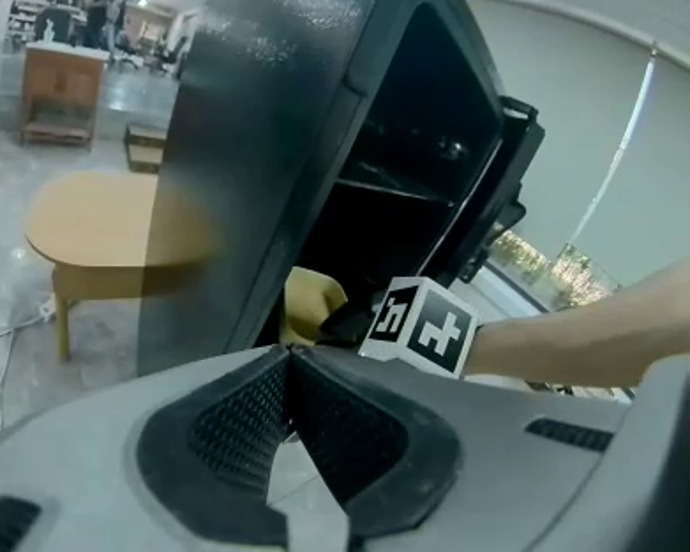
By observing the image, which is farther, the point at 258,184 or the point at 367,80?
the point at 258,184

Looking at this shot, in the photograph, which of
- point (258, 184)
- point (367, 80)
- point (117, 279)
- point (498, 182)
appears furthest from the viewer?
point (117, 279)

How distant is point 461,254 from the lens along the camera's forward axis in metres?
0.469

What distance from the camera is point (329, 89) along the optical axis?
0.446 feet

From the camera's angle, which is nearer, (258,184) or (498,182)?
(258,184)

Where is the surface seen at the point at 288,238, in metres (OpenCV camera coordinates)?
(-0.040, -0.026, 0.188)

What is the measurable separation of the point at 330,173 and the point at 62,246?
699mm

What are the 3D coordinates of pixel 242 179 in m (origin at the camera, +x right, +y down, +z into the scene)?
(-0.084, -0.081, 0.202)

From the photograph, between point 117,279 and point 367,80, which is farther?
point 117,279

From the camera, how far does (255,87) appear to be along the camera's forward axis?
0.177 metres

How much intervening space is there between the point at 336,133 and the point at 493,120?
33.0 cm

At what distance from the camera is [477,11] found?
170.6cm

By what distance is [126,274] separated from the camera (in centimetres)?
50.4

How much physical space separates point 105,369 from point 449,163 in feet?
3.496

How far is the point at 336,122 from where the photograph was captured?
0.146 meters

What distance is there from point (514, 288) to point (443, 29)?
93.33 inches

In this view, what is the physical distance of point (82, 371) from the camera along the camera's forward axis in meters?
0.584

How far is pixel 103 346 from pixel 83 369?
10.3cm

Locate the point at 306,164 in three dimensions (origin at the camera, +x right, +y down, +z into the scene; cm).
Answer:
(-2.3, -7.0, 15.8)

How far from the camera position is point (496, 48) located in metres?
1.747

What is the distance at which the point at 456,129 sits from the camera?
383mm

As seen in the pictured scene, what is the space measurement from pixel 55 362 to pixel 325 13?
1.082m

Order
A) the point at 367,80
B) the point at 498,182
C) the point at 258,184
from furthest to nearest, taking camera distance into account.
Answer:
the point at 498,182
the point at 258,184
the point at 367,80
